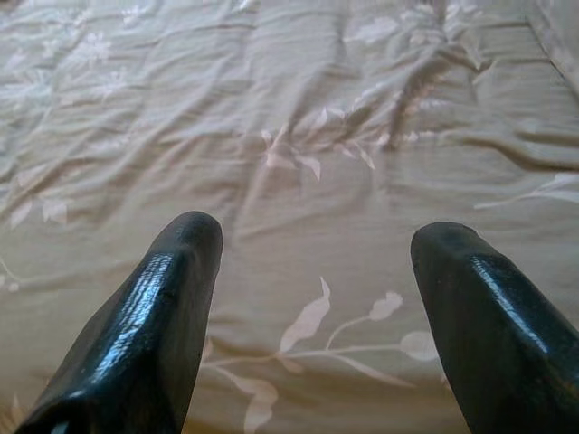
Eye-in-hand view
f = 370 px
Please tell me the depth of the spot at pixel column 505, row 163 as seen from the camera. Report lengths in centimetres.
Approximately 35.6 centimetres
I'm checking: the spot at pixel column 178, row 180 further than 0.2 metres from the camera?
Yes
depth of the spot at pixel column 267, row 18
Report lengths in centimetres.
Approximately 54.2 centimetres
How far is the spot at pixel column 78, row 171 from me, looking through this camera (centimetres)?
Approximately 41.8 centimetres
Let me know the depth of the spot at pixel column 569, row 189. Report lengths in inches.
Approximately 13.0 inches
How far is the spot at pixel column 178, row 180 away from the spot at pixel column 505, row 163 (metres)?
Approximately 0.339 metres
